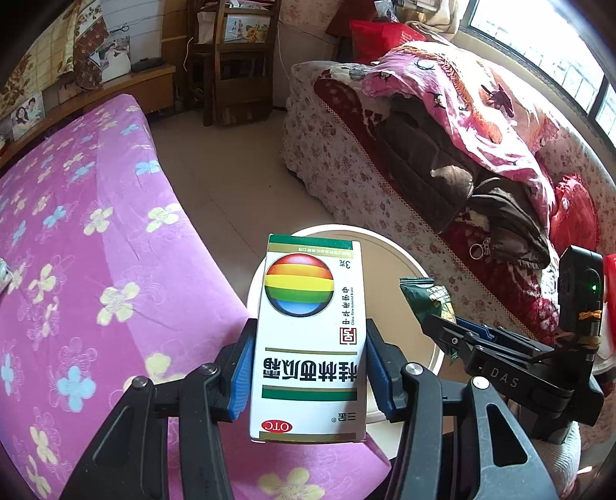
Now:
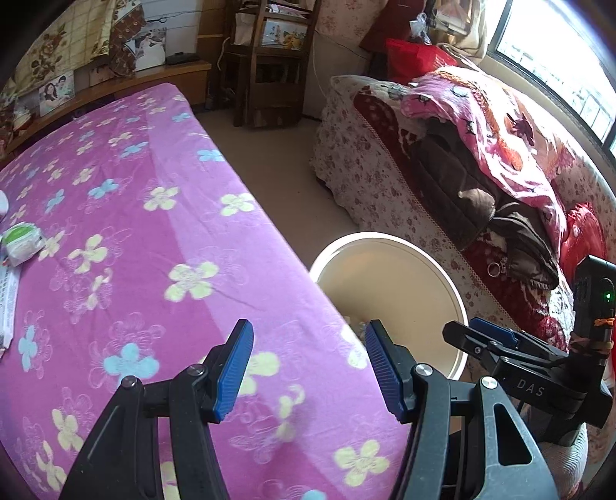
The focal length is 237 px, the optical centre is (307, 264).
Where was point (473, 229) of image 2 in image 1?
[450, 209]
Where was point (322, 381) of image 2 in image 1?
hidden
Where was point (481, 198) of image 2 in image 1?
[456, 175]
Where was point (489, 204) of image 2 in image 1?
[466, 181]
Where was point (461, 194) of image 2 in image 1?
[433, 173]
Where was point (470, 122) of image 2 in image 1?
[438, 95]
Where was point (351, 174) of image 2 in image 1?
[320, 163]
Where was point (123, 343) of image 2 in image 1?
[69, 366]
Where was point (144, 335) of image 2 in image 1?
[83, 358]
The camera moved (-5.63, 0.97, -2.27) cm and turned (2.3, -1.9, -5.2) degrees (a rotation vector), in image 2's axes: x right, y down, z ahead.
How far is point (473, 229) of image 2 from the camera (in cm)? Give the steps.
In image 1: (450, 209)
Lens distortion: too large to triangulate
Depth by eye ~ 44.4 cm
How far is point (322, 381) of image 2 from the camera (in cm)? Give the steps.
In image 1: hidden, so can't triangulate
Depth by eye ~ 14.4 cm
